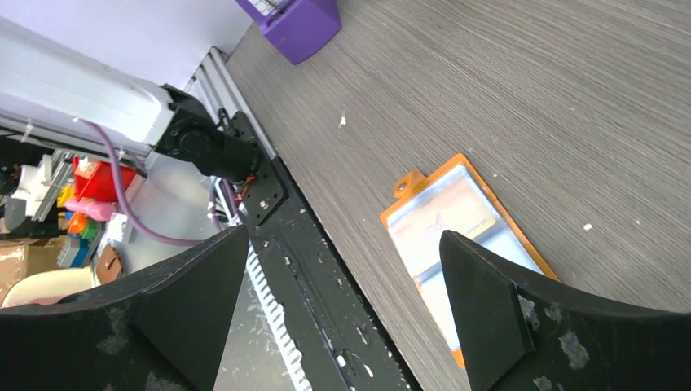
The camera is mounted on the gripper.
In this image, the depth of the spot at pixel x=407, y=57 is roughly 0.393 metres.
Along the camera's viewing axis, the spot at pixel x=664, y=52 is 0.254 metres out.
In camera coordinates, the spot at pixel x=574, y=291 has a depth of 0.083 metres.
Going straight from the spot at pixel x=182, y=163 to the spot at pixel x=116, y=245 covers 0.274 metres.
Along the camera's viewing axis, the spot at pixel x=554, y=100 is 0.292 metres out.
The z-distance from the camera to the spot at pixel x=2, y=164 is 1.108 metres.
